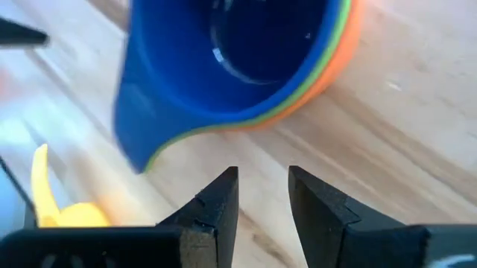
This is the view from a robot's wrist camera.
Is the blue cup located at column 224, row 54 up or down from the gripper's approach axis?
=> Up
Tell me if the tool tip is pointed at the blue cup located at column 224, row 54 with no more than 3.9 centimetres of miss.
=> No
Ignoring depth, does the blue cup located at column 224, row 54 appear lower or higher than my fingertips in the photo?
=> Higher
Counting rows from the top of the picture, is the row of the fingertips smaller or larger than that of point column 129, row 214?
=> Smaller
